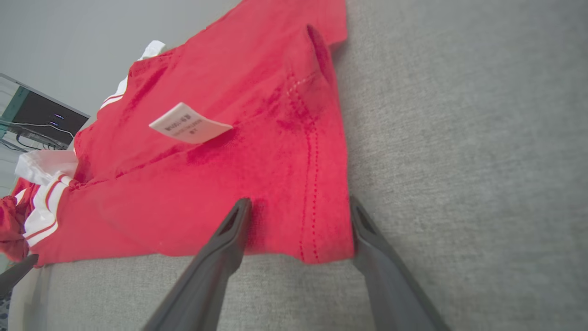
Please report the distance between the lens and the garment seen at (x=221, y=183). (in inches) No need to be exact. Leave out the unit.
5
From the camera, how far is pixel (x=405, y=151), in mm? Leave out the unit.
90
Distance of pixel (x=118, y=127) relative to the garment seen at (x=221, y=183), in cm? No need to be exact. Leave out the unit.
20
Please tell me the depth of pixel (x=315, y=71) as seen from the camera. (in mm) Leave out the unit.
96
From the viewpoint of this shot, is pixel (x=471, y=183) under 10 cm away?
yep
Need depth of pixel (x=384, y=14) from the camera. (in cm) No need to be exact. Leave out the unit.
12
